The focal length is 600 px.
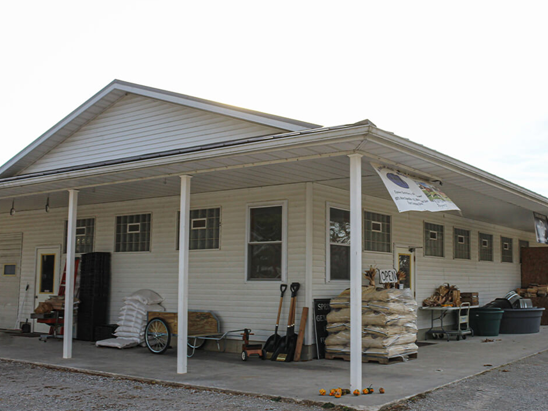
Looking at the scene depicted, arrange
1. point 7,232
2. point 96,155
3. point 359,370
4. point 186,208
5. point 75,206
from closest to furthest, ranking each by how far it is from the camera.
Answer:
point 359,370, point 186,208, point 75,206, point 96,155, point 7,232

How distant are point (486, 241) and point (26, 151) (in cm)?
1306

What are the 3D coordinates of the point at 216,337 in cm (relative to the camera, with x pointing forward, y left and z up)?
(1134, 108, -249)

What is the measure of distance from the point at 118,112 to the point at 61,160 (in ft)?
6.51

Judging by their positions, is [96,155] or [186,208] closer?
[186,208]

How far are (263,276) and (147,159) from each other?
10.7ft

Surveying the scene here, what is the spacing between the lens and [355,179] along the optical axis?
24.8 ft

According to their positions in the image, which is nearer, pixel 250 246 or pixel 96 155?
pixel 250 246

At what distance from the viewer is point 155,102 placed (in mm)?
12805

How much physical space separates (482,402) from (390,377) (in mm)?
1688

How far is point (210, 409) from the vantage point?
6859mm

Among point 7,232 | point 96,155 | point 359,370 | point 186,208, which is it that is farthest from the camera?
point 7,232

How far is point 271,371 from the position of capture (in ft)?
30.3

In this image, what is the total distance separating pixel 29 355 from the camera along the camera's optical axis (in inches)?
444

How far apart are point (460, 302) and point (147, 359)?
772cm

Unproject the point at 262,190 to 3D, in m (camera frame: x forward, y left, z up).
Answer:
(11.37, 0.21, 0.29)

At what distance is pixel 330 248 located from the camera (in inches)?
439

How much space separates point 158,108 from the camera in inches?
502

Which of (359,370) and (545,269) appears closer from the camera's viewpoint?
(359,370)

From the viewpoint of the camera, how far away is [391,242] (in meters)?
13.0

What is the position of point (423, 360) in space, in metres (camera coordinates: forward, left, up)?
(10.41, -2.63, -2.73)

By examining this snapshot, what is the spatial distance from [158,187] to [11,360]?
4014mm

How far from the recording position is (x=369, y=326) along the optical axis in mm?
10150
